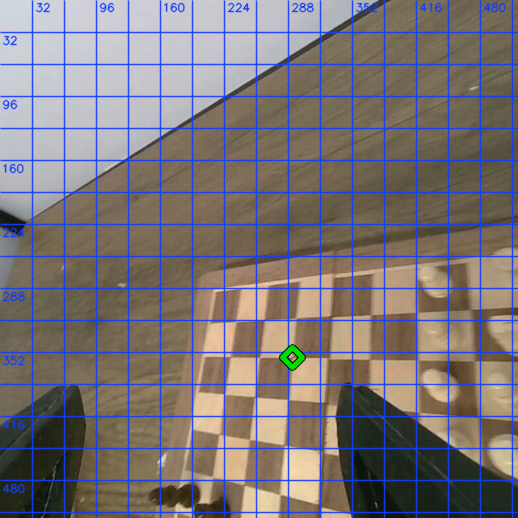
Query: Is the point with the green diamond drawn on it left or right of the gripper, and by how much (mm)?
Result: right by 63
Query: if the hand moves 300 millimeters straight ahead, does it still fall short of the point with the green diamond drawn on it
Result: Nope
